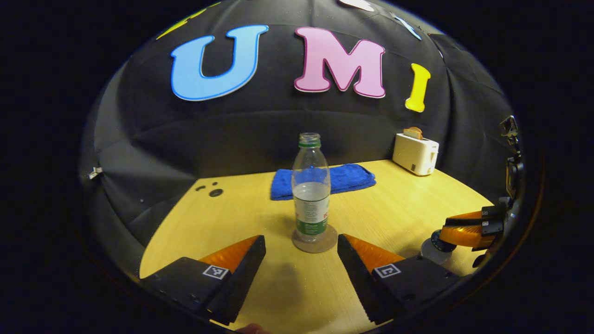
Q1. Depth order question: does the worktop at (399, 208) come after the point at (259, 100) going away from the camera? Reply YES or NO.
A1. NO

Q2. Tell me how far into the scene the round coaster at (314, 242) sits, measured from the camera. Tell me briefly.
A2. About 268mm.

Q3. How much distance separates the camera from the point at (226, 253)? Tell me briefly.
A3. It's about 102mm away.

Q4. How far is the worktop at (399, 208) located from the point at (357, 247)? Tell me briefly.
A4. Around 298mm, point to point.

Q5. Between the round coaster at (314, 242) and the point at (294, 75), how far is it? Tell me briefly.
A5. Close to 507mm.

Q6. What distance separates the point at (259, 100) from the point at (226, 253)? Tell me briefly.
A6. Looks like 451mm.

